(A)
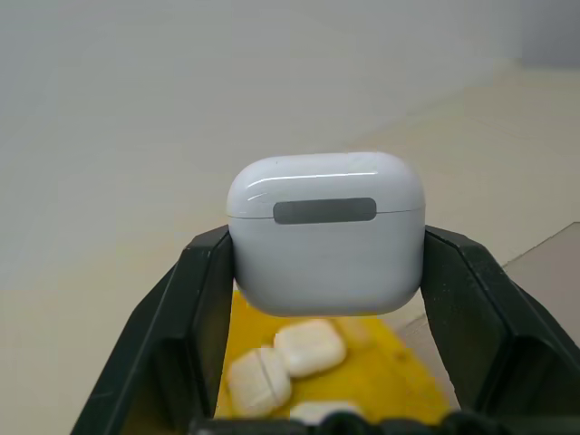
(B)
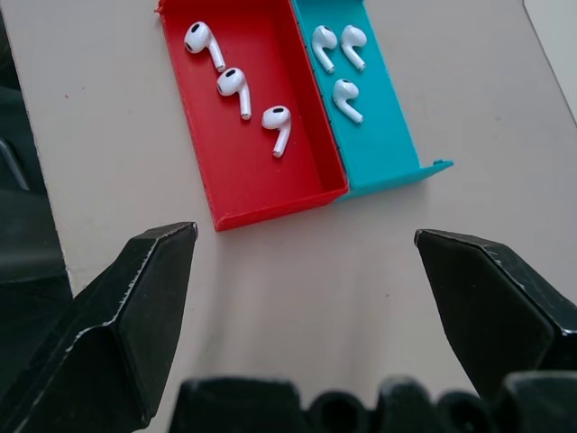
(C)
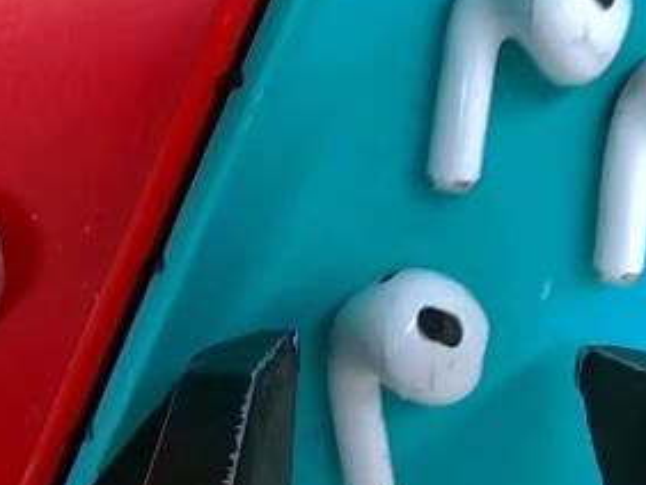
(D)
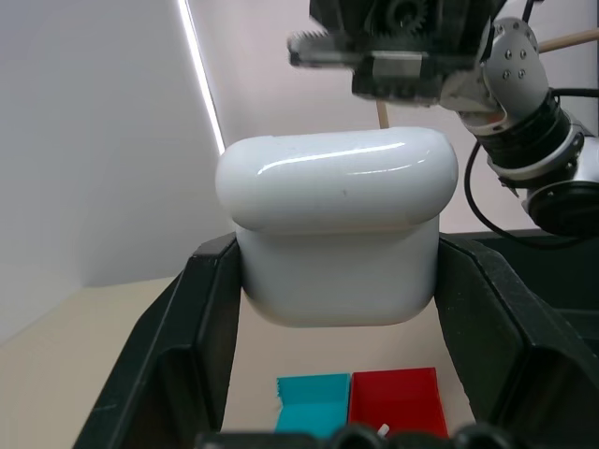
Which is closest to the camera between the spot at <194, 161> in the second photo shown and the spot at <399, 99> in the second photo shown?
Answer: spot at <194, 161> in the second photo shown
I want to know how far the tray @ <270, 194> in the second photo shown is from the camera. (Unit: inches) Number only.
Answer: 8.2
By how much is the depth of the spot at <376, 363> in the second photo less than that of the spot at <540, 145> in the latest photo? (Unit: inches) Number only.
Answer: 2.6
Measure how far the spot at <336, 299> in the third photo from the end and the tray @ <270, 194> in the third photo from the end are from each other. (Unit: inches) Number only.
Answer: 2.8
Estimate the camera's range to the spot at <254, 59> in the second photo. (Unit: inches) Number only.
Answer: 8.9
